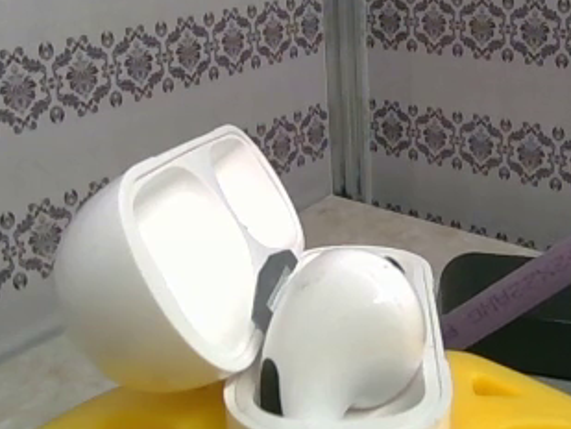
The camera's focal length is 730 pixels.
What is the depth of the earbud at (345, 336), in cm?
7.0
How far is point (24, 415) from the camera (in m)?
0.514
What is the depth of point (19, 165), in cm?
60.4
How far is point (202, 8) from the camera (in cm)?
73.0
